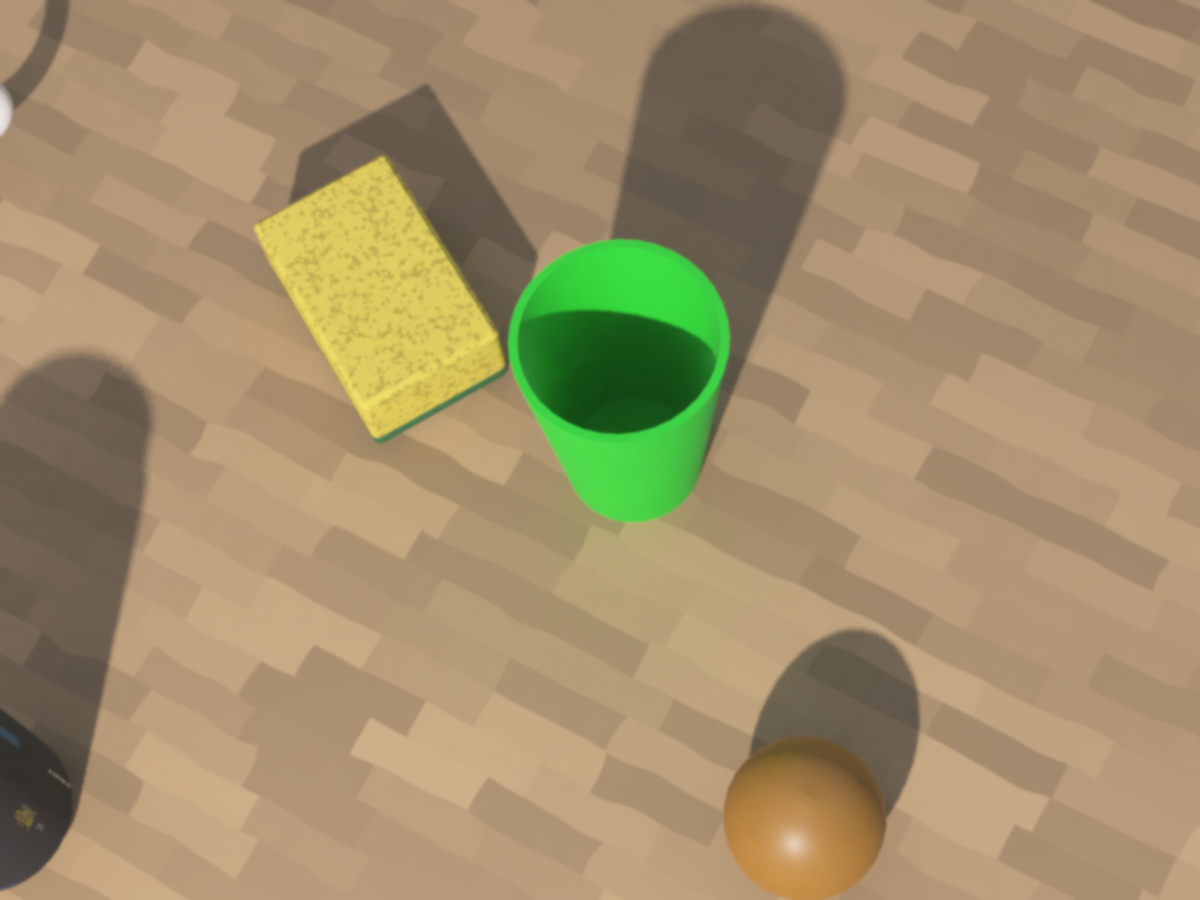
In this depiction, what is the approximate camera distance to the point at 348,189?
868 mm

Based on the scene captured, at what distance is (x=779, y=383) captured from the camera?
2.858ft

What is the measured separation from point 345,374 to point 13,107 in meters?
0.210

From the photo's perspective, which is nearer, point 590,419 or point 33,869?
point 33,869

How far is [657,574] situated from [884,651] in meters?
0.089

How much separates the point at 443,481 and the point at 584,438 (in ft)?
0.437

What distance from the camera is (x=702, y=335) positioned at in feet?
2.585

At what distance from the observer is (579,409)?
33.62 inches

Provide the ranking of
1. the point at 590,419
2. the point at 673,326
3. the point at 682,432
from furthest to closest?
the point at 590,419 → the point at 673,326 → the point at 682,432

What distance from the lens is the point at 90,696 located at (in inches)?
33.20

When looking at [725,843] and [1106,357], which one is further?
[1106,357]

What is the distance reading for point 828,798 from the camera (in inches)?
29.80

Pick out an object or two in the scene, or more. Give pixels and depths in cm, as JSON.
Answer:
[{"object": "cup", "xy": [622, 372], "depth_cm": 84.9}, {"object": "sponge", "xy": [382, 298], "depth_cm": 85.0}]

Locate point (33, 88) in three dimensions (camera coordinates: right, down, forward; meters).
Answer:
(-0.236, -0.151, 0.938)

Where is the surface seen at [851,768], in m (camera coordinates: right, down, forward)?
(0.086, 0.109, 0.768)

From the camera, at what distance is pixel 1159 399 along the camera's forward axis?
86.0cm

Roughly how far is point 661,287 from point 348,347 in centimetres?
13.1

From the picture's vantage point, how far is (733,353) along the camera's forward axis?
0.877 meters
